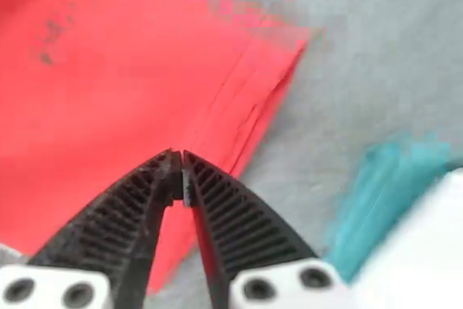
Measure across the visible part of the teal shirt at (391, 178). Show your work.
True size ≈ 8.8 cm
Edge pixels: (326, 253), (429, 137)
Apparent size = √((429 − 326)² + (253 − 137)²) = 155 px
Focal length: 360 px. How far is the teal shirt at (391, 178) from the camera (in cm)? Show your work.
Depth = focal length × true size / apparent size = 360 × 8.8 / 155 = 20.4 cm
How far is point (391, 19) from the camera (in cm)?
19.5
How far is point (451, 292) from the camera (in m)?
0.169
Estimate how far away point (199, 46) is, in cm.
18.8
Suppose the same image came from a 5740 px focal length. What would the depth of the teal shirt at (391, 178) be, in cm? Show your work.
Depth = focal length × true size / apparent size = 5740 × 8.8 / 155 = 325.9 cm
